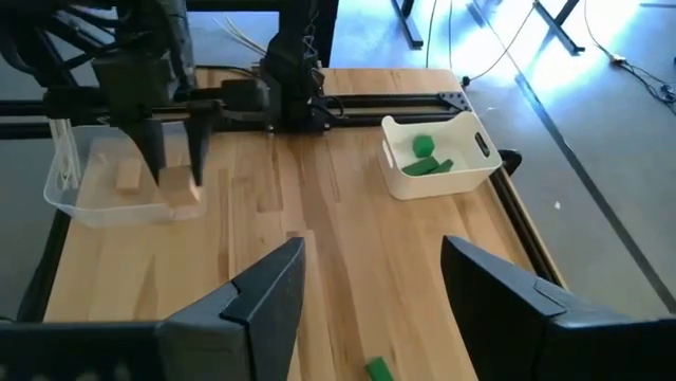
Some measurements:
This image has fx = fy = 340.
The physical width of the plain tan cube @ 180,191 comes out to 3.3 centimeters.
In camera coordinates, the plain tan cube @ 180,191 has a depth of 33.9 centimeters.
